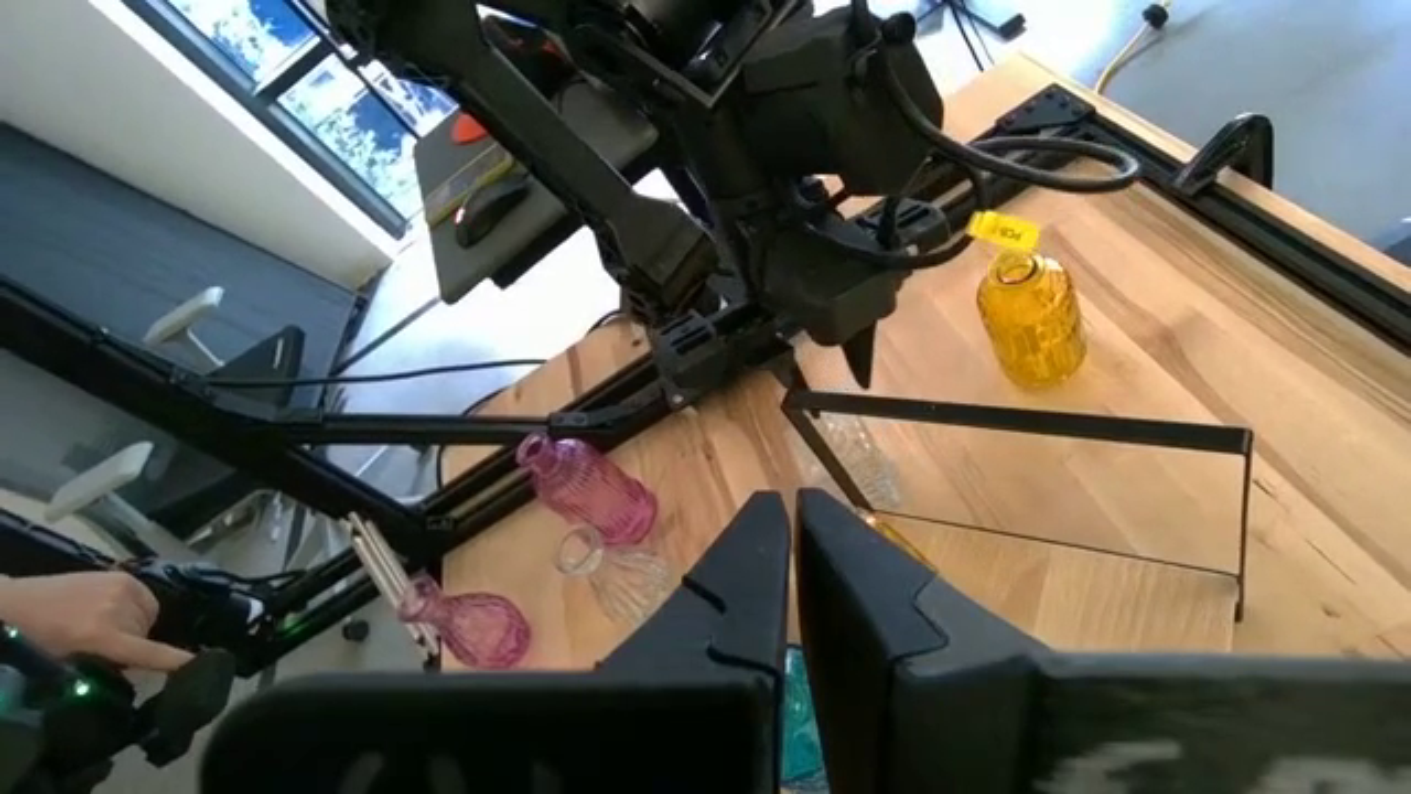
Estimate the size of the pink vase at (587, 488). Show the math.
Physical span ≈ 13.0 cm
Endpoints: (520, 444), (649, 529)
Span in the image = √((649 - 520)² + (529 - 444)²) = 154 px
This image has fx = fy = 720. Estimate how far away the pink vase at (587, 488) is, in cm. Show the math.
Depth = focal length · physical span / span in the image = 720 · 13.0 / 154 = 60.8 cm
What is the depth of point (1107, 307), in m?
0.518
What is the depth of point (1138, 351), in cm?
48.8
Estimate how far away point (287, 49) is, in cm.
311.4
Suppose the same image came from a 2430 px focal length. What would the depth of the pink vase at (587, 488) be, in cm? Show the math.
Depth = focal length · physical span / span in the image = 2430 · 13.0 / 154 = 205.1 cm
